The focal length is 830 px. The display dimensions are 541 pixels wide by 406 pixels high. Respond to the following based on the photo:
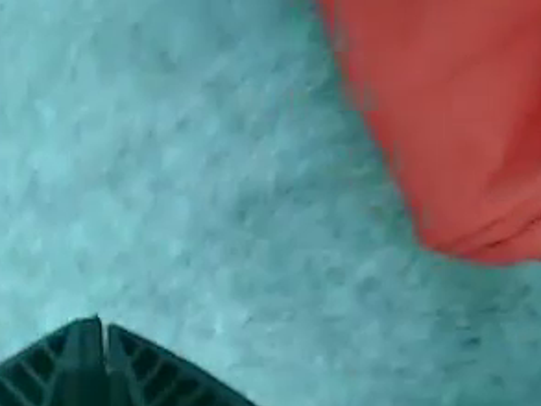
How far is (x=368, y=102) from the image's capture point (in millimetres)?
232

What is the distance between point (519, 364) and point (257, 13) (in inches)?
5.19

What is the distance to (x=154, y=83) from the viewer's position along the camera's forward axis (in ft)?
0.816

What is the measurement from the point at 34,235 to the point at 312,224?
8.6 centimetres

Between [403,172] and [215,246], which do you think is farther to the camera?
[215,246]

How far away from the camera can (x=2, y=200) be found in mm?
250

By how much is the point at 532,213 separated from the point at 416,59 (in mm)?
49

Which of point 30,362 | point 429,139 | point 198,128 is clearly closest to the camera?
point 30,362

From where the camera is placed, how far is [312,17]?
0.249m

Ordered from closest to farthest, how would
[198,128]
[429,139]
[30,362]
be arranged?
1. [30,362]
2. [429,139]
3. [198,128]

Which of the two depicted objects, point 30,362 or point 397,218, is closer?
point 30,362

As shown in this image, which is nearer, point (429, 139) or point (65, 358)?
point (65, 358)

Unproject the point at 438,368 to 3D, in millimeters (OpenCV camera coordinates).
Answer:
(50, 50, 264)

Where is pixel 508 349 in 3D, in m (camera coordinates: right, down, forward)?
(0.071, 0.044, 0.265)

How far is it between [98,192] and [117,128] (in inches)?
0.82

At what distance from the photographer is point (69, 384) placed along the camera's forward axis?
115 millimetres

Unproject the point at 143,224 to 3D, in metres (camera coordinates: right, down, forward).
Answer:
(-0.039, 0.007, 0.254)

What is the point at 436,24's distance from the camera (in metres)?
0.227

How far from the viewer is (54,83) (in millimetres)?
247

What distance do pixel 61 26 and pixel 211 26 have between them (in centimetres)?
4.5

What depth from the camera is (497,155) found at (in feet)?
0.731

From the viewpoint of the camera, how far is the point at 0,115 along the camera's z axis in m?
0.247

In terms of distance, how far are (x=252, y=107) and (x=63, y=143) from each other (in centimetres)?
5.8
